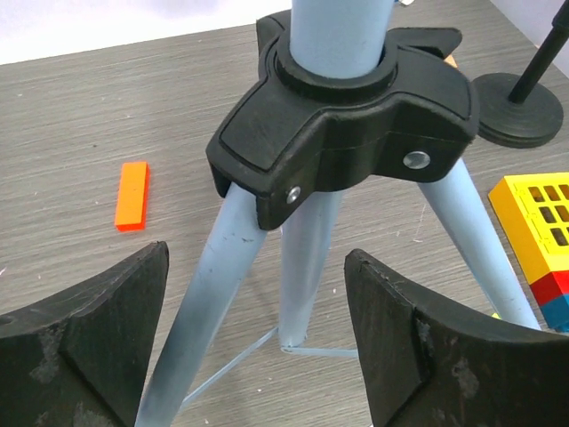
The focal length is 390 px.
On screen, must the black hub @ (345, 116) move down or up to reach the leg @ (207, 302)?
A) up
B) down
B
To avoid a collision with the black hub @ (345, 116), should the gripper sidestep left or right?
A) right
B) left
B
Pick the black hub @ (345, 116) as your reference: is the leg @ (207, 302) to the left or to the right in the frame?
A) right
B) left
B
